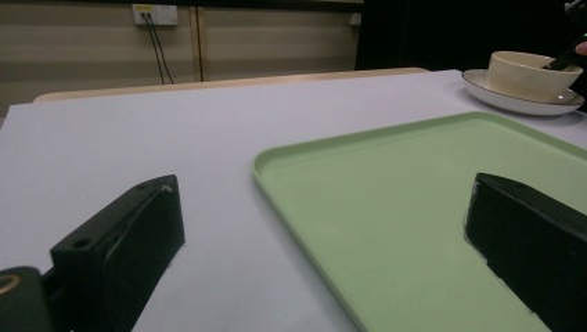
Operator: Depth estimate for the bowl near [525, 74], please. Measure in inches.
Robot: Maybe 17.6 inches.
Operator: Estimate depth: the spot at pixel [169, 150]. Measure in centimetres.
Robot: 29.1 centimetres.
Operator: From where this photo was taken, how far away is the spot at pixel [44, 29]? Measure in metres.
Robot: The depth is 1.177 metres.
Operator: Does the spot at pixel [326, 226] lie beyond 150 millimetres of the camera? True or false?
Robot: True.
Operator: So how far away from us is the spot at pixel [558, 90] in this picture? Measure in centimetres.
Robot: It's about 45.1 centimetres away.
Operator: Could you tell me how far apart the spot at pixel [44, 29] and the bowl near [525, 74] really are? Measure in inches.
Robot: It's about 61.7 inches.
